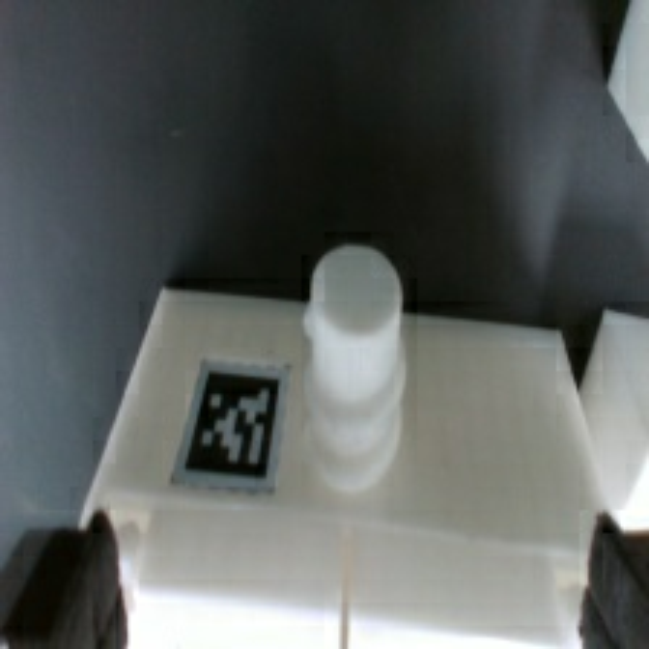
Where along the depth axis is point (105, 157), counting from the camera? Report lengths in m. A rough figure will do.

0.13 metres.

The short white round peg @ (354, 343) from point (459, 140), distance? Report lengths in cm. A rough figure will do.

5 centimetres.

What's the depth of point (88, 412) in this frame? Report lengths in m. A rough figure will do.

0.17 metres.

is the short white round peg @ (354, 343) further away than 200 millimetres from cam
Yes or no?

No.

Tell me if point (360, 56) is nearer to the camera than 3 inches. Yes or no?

No.

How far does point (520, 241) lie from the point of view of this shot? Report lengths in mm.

129 millimetres.

